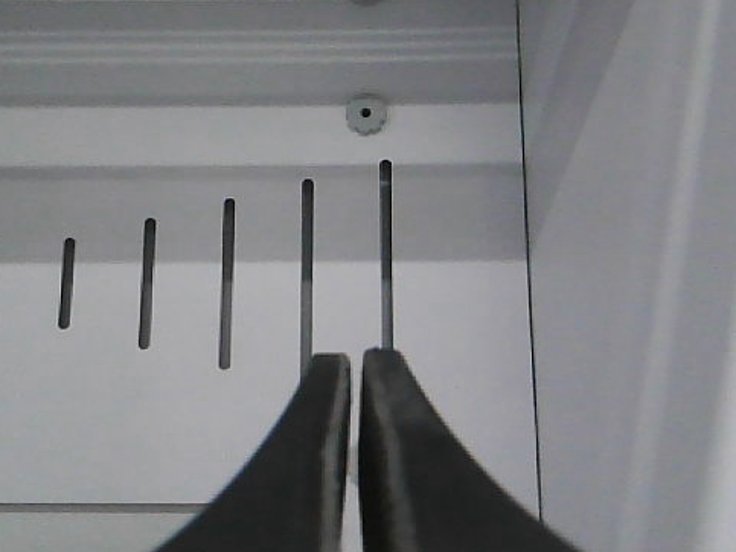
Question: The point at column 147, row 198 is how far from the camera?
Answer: 926 millimeters, roughly.

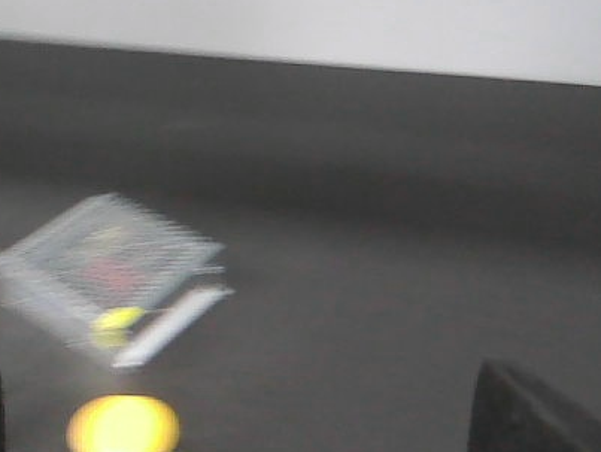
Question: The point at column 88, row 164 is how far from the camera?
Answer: 651 millimeters, roughly.

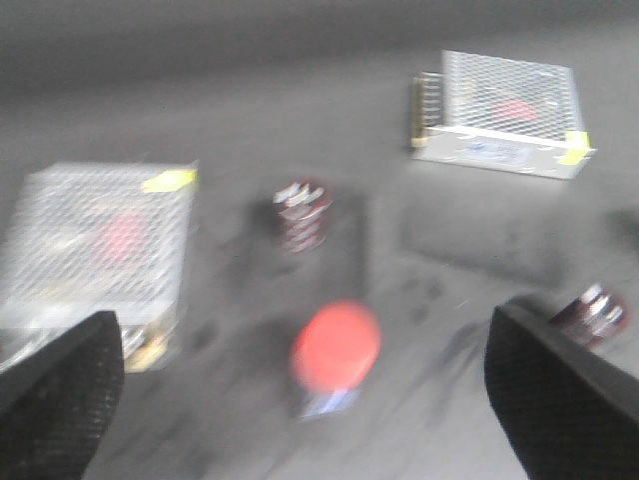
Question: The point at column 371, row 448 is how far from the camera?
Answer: 300 millimeters, roughly.

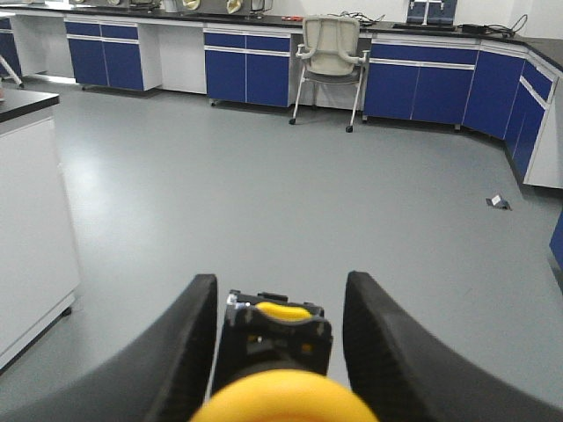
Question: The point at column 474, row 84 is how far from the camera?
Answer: 3379 millimeters, roughly.

